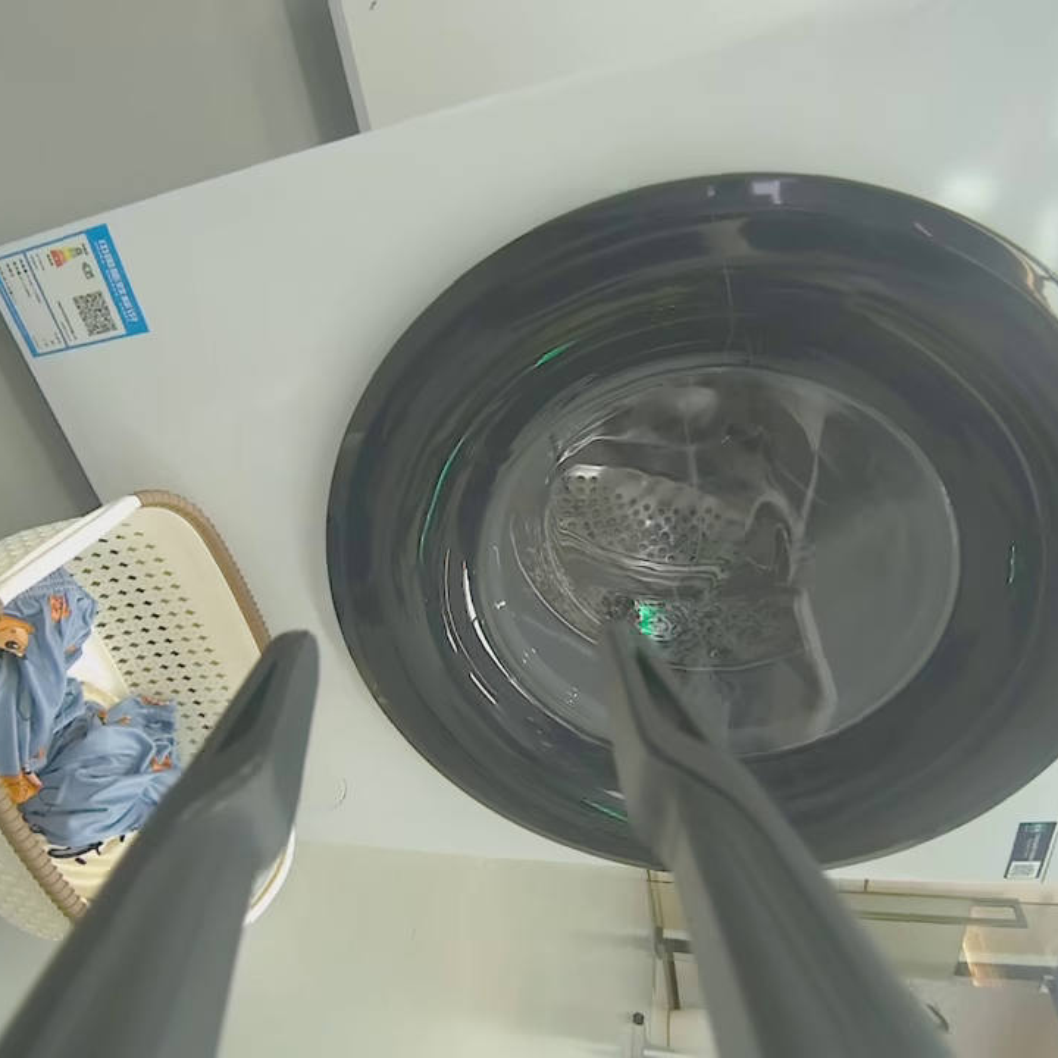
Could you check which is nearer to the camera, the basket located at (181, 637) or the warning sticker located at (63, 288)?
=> The warning sticker, by the look of it.
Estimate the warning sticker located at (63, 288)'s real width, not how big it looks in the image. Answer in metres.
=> Somewhere near 0.068m.
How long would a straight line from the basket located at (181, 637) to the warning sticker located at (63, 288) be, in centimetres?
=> ~26.9cm
